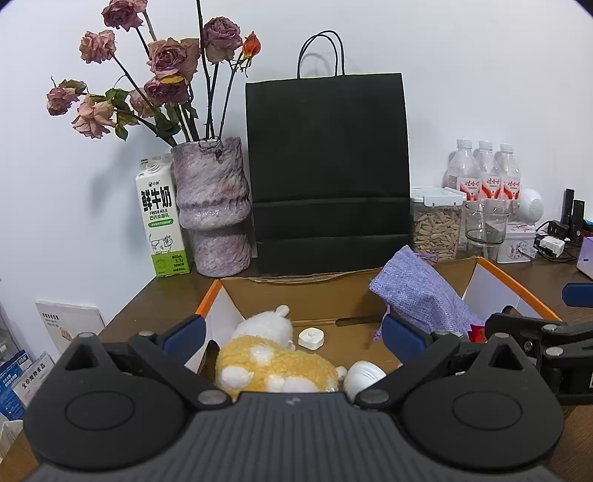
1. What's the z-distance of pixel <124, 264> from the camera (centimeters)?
approx. 63.0 cm
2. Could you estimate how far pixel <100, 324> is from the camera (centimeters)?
approx. 70.7 cm
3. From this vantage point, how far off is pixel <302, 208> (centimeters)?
approx. 43.8 cm
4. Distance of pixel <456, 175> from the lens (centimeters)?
approx. 46.0 cm
